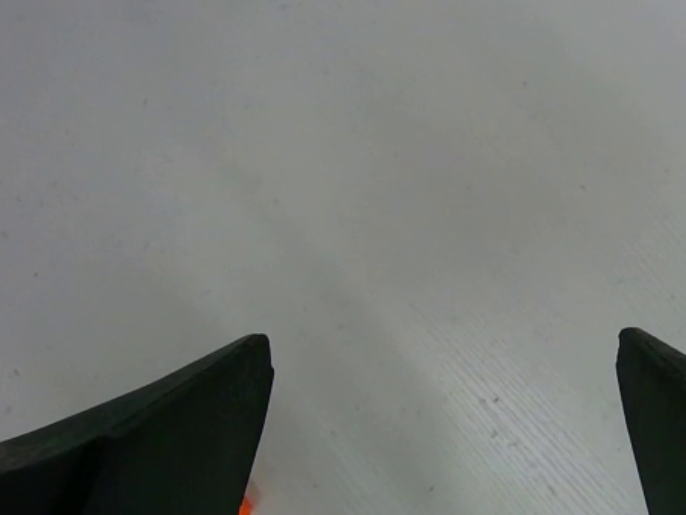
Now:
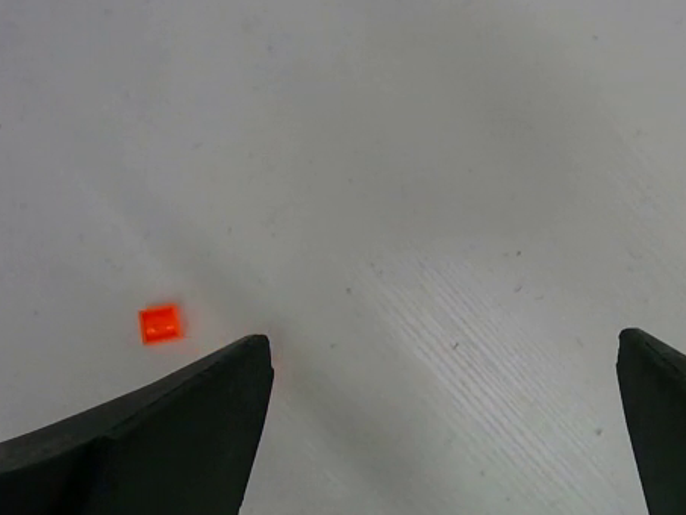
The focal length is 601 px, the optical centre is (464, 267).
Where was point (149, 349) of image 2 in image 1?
hidden
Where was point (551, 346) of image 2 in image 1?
[522, 494]
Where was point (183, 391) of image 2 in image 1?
on the gripper
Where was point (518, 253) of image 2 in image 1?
[494, 402]
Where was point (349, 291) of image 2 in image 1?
[330, 436]
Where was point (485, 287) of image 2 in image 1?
[460, 434]
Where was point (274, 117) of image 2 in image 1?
[273, 268]
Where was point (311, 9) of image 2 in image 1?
[313, 167]
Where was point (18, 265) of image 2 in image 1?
[37, 405]
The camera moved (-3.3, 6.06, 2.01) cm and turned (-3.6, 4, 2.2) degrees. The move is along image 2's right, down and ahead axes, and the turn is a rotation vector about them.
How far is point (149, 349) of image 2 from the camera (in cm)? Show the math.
Match in image 1: hidden, so can't triangulate
Depth ~ 27.4 cm
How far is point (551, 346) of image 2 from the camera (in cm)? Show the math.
Match in image 1: (522, 494)
Lens distortion: small
With the camera's turn undone = (522, 494) rotated by (3.6, -4, -2.2) degrees = (487, 449)
Shift in y = 449 - 346 = 103 px
Pixels from centre = 449 - 267 = 182 px
Depth = (focal length * move down - pixels from centre * move ahead) / shift = (601 * 6.06 - 182 * 2.01) / 103 = (3642.06 - 365.82) / 103 = 3276.24 / 103 = 31.8 cm
